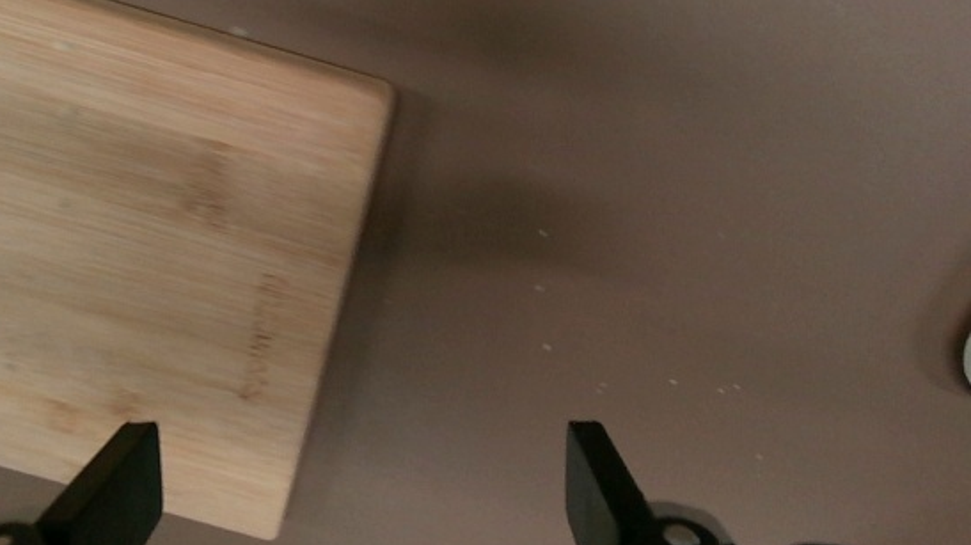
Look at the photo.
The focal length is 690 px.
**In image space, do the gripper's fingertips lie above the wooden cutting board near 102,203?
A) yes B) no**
B

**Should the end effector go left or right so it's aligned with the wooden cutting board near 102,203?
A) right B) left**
B

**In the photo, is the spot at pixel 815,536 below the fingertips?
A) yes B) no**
A

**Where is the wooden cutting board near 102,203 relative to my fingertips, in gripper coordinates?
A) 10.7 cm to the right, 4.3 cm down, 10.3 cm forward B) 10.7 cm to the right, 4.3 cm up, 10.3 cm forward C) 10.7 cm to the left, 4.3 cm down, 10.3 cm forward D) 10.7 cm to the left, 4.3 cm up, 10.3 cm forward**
D

